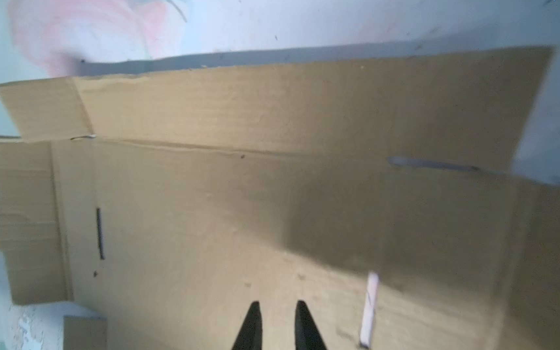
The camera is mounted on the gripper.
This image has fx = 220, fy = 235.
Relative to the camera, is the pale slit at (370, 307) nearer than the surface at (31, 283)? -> Yes.
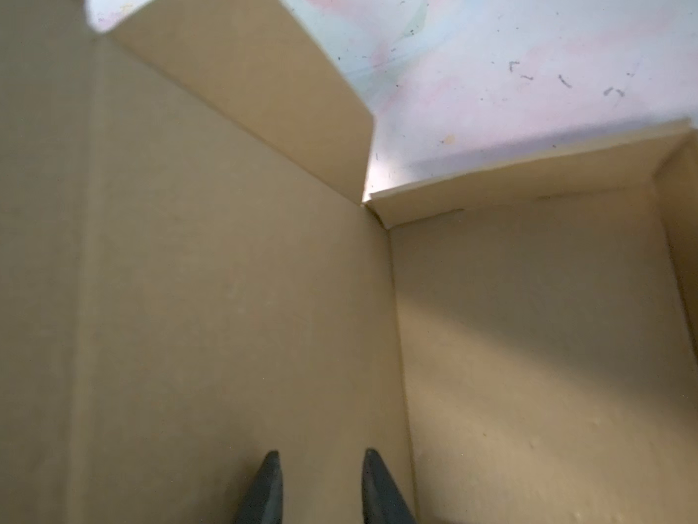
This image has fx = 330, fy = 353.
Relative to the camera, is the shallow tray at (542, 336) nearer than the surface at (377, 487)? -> No.
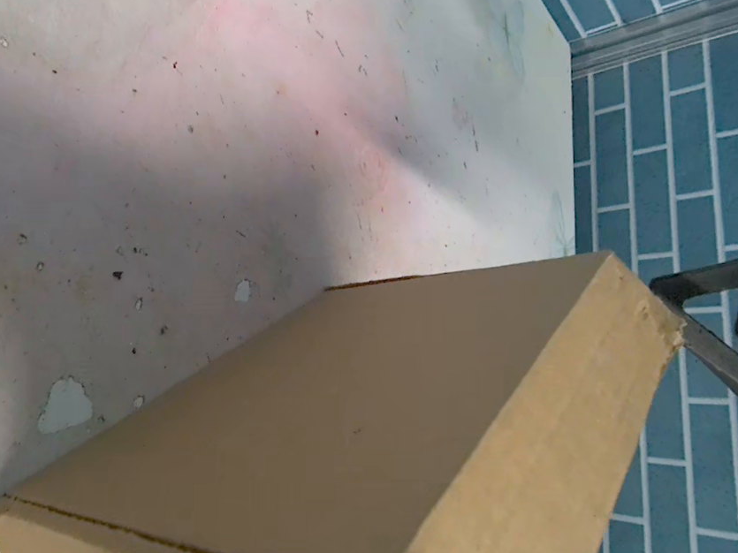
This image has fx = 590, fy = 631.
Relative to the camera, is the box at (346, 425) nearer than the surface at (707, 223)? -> Yes.
